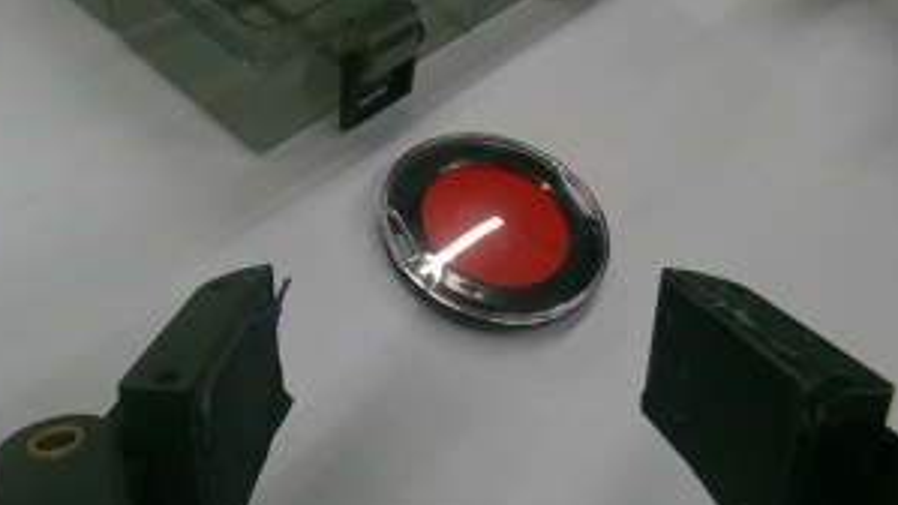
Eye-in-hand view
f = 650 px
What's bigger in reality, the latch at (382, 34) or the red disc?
The red disc.
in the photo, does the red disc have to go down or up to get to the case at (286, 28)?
Up.
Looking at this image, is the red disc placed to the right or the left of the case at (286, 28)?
Right.
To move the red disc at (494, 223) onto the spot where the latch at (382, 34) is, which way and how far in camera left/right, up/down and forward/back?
Left: 2.9 cm; up: 4.8 cm; back: 0.5 cm.
